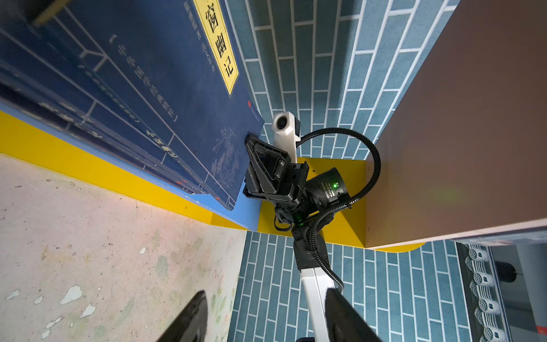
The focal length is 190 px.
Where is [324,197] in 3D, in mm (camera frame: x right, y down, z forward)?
(91, 17, 299)

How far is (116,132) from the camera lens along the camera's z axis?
0.331 ft

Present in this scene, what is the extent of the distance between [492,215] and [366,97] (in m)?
0.44

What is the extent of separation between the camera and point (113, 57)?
9.0 cm

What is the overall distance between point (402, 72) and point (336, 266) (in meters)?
0.65

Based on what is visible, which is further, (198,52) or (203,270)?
(203,270)

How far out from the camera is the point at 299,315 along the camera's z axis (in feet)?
2.49

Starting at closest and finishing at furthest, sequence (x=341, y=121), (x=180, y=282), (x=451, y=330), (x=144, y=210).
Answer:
(x=144, y=210), (x=180, y=282), (x=341, y=121), (x=451, y=330)

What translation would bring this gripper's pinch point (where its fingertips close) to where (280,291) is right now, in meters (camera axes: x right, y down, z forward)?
(0.060, 0.359, 0.708)

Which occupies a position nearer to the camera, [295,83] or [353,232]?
[353,232]

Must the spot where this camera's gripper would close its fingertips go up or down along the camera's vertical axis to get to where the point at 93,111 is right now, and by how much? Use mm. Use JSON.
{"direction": "up", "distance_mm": 84}

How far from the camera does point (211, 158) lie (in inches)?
6.92

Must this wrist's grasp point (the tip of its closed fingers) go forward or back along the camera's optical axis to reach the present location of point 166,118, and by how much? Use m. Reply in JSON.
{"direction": "forward", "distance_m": 0.029}

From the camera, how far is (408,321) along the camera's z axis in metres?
0.68

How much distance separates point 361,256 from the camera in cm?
78.2

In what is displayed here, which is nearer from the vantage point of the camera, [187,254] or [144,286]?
[144,286]

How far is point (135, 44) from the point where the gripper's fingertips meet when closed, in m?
0.14

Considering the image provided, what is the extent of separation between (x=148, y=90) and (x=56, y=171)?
0.19 meters

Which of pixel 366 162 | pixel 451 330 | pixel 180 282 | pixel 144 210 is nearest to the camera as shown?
pixel 144 210

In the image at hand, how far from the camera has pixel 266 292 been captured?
2.666 feet

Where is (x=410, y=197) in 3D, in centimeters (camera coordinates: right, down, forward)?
(18.4, 1.3, 24.4)

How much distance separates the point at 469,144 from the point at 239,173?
21.1 centimetres

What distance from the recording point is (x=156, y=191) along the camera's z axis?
334mm

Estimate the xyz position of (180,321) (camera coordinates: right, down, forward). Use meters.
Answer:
(-0.033, 0.047, 0.073)

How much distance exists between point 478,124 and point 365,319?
30.70 inches

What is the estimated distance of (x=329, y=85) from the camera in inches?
18.83

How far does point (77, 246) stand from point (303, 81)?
0.51 metres
